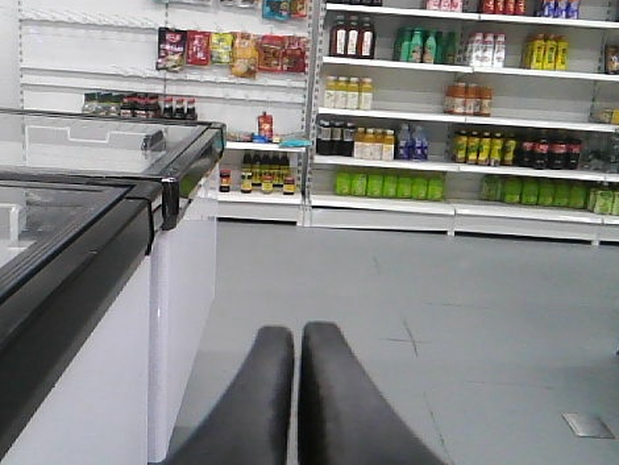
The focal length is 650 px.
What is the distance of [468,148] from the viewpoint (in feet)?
13.202

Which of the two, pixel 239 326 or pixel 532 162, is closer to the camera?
pixel 239 326

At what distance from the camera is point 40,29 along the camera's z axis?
396.4 centimetres

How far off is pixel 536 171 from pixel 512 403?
2231mm

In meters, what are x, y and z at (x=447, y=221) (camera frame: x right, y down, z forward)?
(0.838, -0.064, 3.979)

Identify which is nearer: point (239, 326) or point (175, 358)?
point (175, 358)

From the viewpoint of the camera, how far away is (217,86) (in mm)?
4063

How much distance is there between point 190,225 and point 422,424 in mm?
1040

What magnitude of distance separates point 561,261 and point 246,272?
178.1 cm

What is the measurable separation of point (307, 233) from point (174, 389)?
259.5cm

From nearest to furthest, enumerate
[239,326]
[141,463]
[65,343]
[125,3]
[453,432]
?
[65,343]
[141,463]
[453,432]
[239,326]
[125,3]

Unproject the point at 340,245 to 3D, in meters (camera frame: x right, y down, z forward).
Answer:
(0.172, 0.074, 3.629)

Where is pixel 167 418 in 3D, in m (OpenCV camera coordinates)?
(-0.251, 0.329, 1.171)

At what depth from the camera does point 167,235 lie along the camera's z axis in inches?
40.86

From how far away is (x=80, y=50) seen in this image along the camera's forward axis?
3999 mm

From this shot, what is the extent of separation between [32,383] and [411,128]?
370.1cm

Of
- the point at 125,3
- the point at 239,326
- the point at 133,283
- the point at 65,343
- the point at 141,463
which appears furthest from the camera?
the point at 125,3

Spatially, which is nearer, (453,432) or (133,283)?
(133,283)

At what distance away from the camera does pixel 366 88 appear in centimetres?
383.9

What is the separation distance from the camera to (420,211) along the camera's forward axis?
394.7 cm

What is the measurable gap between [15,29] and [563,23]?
327.9 cm

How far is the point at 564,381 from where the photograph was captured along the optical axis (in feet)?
7.443

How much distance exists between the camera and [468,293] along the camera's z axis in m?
3.039
